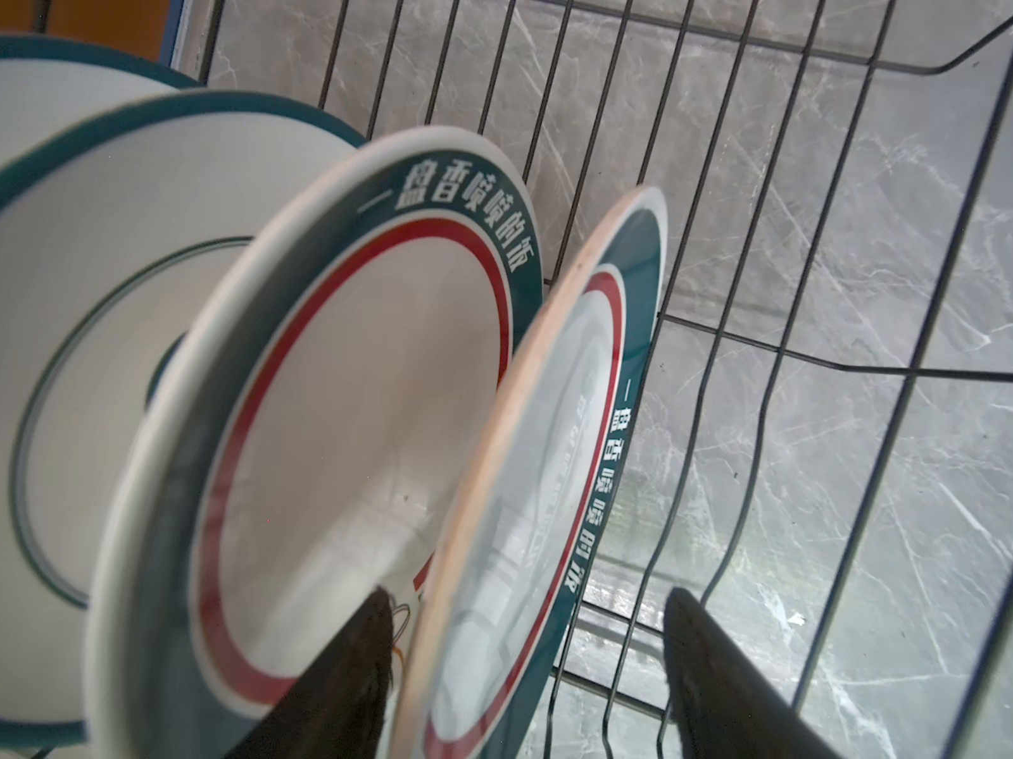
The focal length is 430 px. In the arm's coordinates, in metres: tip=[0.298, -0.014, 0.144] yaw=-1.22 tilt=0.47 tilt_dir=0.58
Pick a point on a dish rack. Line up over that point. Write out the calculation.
Dish rack: pixel (741, 38)
Where the gripper would land: (554, 472)
Error right in the image ≈ 0.092 m
Error up in the image ≈ 0.199 m
Image right, in the arm's axes = (cos(yaw), sin(yaw)) = (cos(-1.22), sin(-1.22)) = (0.344, -0.939)
Image up, in the arm's axes = (-sin(yaw), cos(yaw)) = (0.939, 0.344)
Move = error right × image right + error up × image up = 0.092 × (0.344, -0.939) + 0.199 × (0.939, 0.344) = (0.219, -0.018) m
New position = tip + move = (0.298, -0.014) + (0.219, -0.018) = (0.517, -0.032) m
Length of the move = √(0.219² + (-0.018)²) = 0.220 m
Lined up before the move (within 0.02 m)? 0.220 ≥ 0.02, so no
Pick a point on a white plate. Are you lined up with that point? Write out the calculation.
White plate: pixel (23, 90)
Where the gripper would land: (554, 472)
Error right in the image ≈ -0.130 m
Error up in the image ≈ 0.120 m
Image right, in the arm's axes = (cos(yaw), sin(yaw)) = (cos(-1.22), sin(-1.22)) = (0.344, -0.939)
Image up, in the arm's axes = (-sin(yaw), cos(yaw)) = (0.939, 0.344)
Move = error right × image right + error up × image up = -0.130 × (0.344, -0.939) + 0.120 × (0.939, 0.344) = (0.068, 0.163) m
New position = tip + move = (0.298, -0.014) + (0.068, 0.163) = (0.366, 0.149) m
Length of the move = √(0.068² + 0.163²) = 0.177 m
Lined up (within 0.02 m)? 0.177 ≥ 0.02, so no
